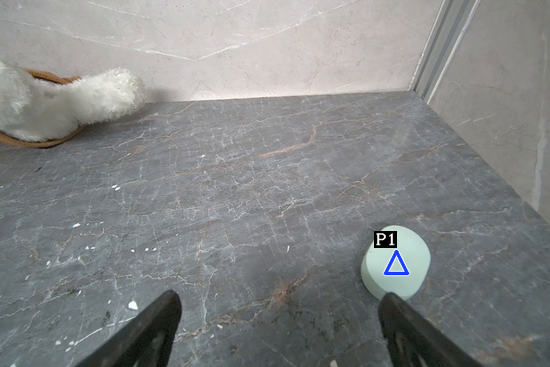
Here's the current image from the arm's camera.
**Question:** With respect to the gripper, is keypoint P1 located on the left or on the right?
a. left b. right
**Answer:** b

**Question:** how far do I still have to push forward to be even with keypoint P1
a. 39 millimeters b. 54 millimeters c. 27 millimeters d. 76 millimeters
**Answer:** b

